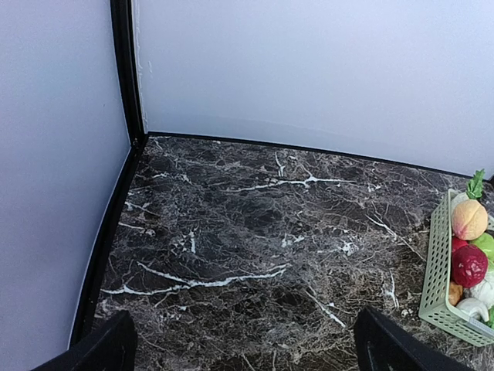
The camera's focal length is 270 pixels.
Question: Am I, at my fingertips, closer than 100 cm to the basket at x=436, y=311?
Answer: yes

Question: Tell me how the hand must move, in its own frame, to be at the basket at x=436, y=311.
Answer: 31.0 cm to the right / 22.0 cm down / 14.2 cm forward

